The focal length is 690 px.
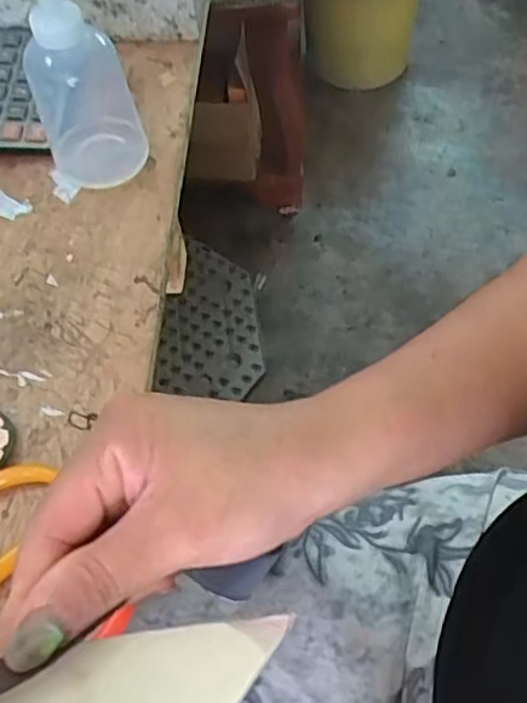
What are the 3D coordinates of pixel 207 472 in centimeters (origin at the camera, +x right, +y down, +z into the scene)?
(-1.8, 4.0, 23.5)

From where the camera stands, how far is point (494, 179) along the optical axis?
4.541 ft

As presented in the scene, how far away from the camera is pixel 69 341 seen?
0.425 m

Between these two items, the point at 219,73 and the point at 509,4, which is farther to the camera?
the point at 509,4

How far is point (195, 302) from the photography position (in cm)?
127.1

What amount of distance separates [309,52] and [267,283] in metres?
0.586

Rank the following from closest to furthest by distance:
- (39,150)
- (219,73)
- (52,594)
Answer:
(52,594) → (39,150) → (219,73)

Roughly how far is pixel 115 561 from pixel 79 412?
0.185 meters

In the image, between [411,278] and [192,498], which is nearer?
[192,498]

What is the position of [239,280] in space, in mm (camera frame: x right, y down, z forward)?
(-45, -134, 1298)

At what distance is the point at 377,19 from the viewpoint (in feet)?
4.762

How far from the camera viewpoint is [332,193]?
1398 mm

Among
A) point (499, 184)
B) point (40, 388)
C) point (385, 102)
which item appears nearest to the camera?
point (40, 388)

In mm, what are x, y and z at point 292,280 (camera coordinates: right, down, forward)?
(54, -132, 1282)

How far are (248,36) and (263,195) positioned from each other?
1.113 ft

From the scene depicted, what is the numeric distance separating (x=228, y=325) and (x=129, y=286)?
31.67 inches

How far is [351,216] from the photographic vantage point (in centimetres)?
137.4

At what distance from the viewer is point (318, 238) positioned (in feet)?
4.424

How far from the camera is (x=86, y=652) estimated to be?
0.233 metres

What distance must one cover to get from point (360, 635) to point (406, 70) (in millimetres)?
1421

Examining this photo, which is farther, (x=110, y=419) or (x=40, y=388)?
(x=40, y=388)

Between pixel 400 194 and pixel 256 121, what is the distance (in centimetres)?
34.7

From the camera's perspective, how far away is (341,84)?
5.202 feet
